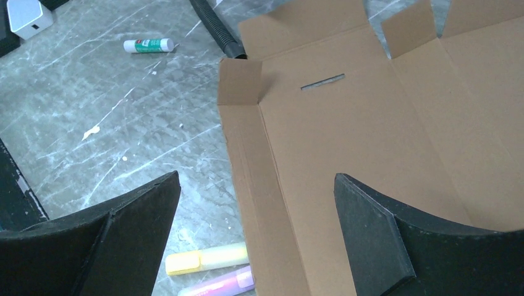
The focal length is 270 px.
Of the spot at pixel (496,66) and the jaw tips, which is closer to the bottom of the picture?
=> The jaw tips.
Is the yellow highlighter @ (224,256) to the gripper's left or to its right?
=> Left.
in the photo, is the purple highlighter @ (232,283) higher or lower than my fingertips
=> Lower.
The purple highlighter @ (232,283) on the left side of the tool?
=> Yes.
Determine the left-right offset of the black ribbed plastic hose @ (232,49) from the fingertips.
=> Left by 4.5 centimeters.
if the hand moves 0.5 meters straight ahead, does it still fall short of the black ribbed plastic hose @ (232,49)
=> No.
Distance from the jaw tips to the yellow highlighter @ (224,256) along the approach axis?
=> 1.8 centimeters.
